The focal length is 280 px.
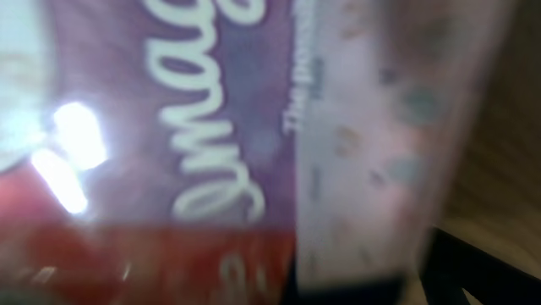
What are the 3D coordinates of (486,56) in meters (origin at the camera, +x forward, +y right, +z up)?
(0.082, 0.066, 0.028)

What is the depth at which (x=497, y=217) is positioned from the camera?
10.7 centimetres

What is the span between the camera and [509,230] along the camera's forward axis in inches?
4.32

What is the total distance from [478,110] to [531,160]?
31mm

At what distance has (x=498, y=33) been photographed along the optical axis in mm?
79

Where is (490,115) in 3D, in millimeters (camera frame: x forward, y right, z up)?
(89, 73, 12)

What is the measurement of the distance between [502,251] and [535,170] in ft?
0.126

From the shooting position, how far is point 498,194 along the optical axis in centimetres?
10.2

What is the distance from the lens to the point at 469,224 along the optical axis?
0.107m

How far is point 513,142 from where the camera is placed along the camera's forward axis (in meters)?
0.093

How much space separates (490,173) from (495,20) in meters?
0.052

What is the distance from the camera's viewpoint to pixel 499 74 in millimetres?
84

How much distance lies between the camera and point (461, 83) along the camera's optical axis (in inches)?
3.33

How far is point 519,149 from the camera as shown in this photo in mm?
94

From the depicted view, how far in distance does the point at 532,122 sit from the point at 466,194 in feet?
0.102

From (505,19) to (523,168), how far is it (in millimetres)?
54

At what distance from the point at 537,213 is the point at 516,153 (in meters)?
0.032

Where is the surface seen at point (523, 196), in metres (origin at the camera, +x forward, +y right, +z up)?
(0.103, 0.097, -0.017)
